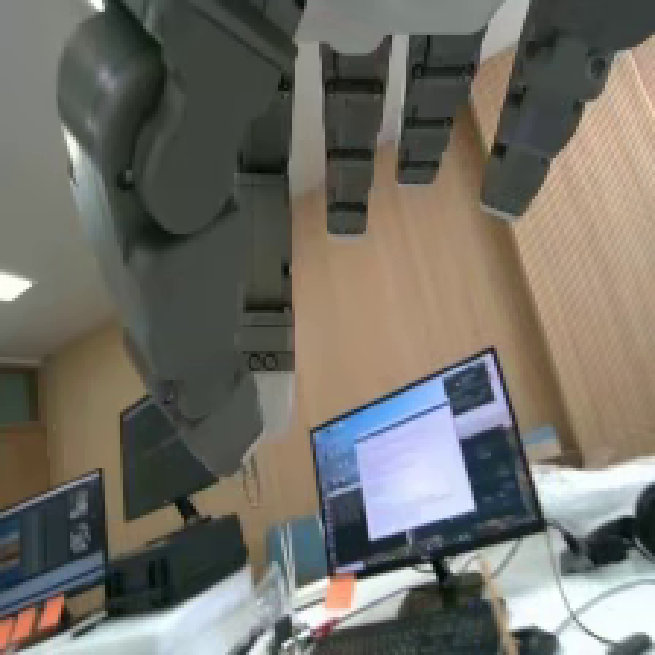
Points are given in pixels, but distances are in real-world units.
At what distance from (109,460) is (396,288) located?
206.7 centimetres

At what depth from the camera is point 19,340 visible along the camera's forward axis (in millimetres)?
2628

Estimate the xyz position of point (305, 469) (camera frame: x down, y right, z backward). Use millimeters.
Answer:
(639, -156, -2375)

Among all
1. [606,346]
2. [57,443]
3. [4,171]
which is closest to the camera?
[4,171]

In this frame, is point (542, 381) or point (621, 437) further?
point (542, 381)

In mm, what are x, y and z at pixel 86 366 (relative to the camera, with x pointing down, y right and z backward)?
(219, -1751, -2837)

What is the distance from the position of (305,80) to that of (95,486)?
154.5 centimetres

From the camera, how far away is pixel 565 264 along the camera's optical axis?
1940 millimetres

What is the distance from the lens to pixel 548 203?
6.529 feet

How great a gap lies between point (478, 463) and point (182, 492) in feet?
3.26

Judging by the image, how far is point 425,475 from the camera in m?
0.80

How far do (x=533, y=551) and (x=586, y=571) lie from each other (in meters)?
0.18

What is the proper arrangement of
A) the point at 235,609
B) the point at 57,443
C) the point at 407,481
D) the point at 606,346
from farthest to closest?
the point at 57,443 → the point at 606,346 → the point at 235,609 → the point at 407,481

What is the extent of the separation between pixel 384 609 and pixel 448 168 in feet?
6.32

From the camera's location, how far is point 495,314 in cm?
212.2

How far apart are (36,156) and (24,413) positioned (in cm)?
179.4

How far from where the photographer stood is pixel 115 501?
2.59 meters

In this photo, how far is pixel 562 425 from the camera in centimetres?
195.7

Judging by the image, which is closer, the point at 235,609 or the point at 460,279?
the point at 235,609

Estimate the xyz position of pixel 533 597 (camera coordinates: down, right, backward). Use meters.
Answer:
(0.351, 0.346, -0.681)

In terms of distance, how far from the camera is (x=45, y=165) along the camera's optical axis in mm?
1673

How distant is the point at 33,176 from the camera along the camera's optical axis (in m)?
1.70

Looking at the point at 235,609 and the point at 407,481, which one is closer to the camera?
the point at 407,481
